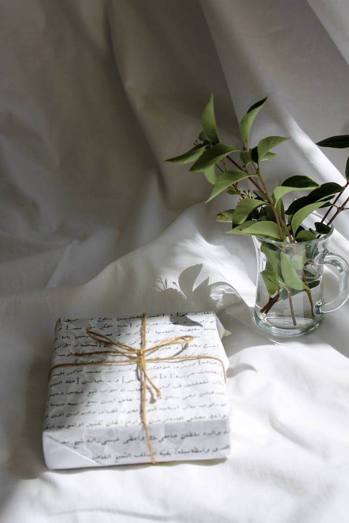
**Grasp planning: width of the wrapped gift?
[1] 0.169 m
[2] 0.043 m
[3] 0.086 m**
[1]

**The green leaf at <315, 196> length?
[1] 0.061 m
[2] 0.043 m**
[1]

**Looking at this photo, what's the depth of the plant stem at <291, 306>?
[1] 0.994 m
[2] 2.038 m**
[1]

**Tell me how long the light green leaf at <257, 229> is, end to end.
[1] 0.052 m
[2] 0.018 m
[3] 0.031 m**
[1]

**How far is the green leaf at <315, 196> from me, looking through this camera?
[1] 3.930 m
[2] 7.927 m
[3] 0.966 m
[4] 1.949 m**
[3]

